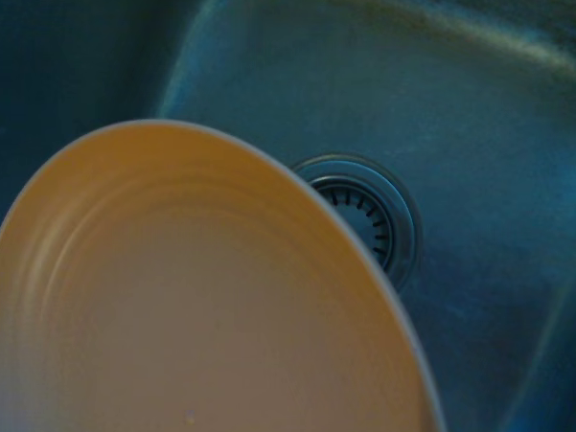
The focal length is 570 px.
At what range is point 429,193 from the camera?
346 mm

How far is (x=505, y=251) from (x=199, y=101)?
21.9 centimetres

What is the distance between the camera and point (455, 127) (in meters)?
0.342

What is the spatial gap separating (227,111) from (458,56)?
0.494 ft

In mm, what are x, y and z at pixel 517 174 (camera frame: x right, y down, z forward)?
(132, -24, 332)

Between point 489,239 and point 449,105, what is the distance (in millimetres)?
83

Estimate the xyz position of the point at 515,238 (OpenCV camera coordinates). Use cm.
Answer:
(13.1, 1.3, 33.3)

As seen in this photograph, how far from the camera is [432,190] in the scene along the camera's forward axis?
0.345 m

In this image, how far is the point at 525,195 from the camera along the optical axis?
0.331m

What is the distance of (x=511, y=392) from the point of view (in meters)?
0.334

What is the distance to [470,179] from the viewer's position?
1.114 ft

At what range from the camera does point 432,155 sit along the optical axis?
346mm

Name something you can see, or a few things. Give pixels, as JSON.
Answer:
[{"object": "drain", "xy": [368, 221]}, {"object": "plate", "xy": [192, 306]}]

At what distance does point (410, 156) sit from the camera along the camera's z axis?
0.350 m

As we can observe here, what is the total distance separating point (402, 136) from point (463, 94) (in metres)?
0.043
